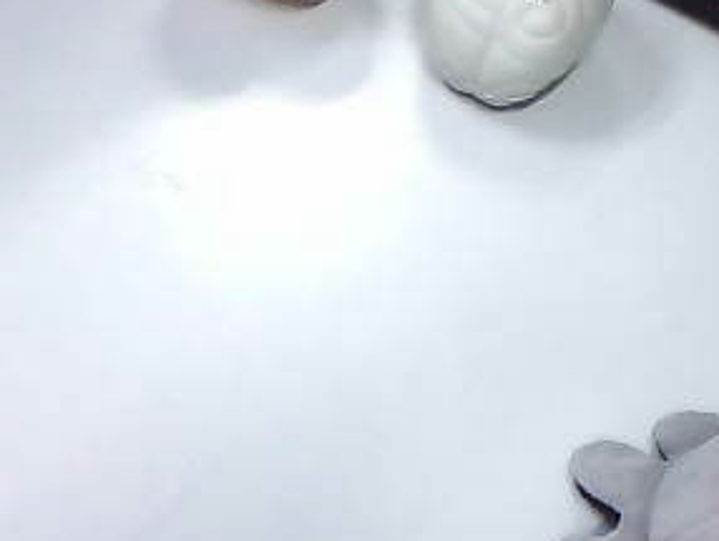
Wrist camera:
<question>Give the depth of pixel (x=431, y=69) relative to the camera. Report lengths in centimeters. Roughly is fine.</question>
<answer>37 centimeters</answer>
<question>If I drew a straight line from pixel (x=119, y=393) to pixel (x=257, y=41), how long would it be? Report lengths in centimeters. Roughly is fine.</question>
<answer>13 centimeters</answer>
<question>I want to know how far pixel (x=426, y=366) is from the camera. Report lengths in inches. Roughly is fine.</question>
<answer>12 inches</answer>
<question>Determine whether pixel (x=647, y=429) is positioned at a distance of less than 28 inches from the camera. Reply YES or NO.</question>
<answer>YES</answer>
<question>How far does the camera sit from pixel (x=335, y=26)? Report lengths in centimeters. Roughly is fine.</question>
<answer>37 centimeters</answer>
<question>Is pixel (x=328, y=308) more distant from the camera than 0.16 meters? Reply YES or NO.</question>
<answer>YES</answer>
